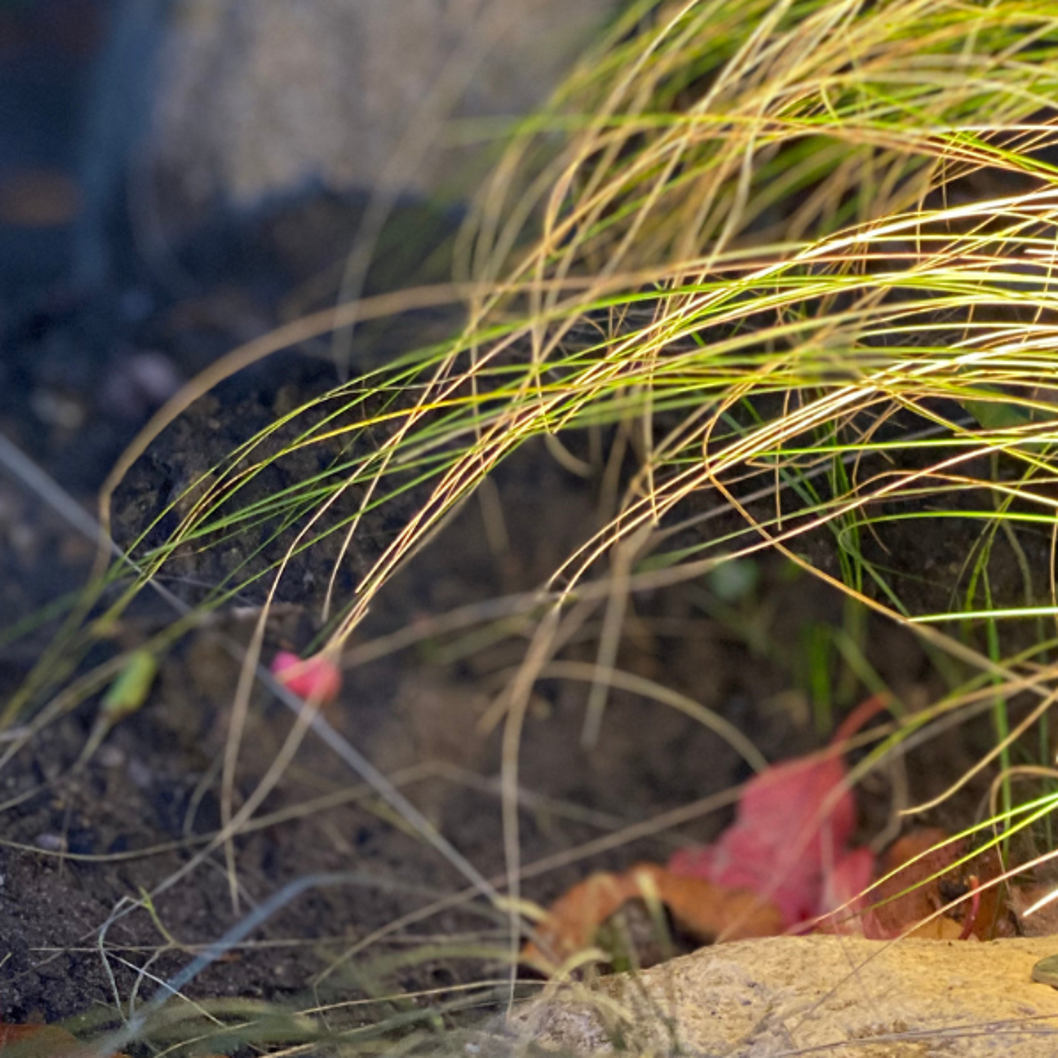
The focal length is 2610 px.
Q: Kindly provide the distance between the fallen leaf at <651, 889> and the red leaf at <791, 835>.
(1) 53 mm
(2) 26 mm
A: 1
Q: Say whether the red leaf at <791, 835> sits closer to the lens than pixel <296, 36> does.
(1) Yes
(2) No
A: 1
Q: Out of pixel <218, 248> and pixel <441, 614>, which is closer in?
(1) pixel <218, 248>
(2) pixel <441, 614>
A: 2
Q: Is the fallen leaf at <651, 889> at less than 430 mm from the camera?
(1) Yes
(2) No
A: 2
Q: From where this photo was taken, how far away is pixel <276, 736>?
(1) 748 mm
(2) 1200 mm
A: 1
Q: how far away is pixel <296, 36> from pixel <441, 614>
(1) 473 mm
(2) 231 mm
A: 2
